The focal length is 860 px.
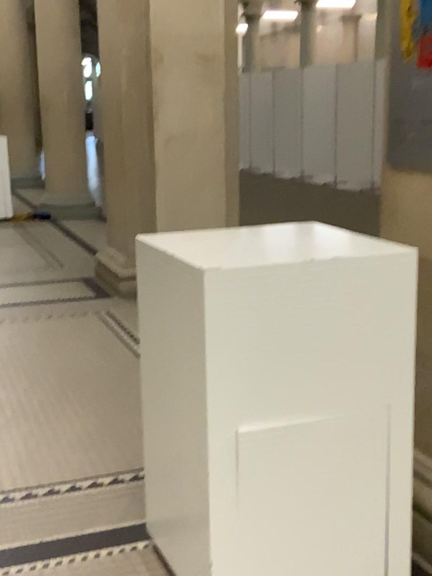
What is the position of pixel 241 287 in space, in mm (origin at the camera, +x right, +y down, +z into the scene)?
(61, -1, 2093)

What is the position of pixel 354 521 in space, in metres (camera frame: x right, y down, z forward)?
(0.38, 0.64, 2.36)

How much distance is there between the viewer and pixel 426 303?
107 inches

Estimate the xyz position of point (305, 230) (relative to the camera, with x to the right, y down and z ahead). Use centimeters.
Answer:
(24, -15, 227)

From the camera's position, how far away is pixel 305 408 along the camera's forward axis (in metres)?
2.23

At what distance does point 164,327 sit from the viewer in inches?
91.8

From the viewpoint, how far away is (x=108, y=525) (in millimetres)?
2877

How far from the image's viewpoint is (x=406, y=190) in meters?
2.70

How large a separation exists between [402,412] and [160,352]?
26.5 inches

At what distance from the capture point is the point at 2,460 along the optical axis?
3392mm

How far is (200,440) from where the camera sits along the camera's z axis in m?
2.21

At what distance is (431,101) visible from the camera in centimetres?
254

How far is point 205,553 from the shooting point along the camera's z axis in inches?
88.1
